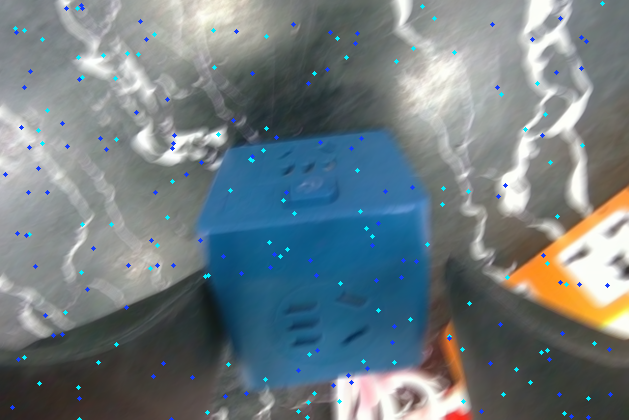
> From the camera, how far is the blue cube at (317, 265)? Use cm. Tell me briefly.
Maybe 10.7 cm.
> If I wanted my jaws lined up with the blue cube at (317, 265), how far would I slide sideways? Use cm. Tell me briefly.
Roughly 0.6 cm left.
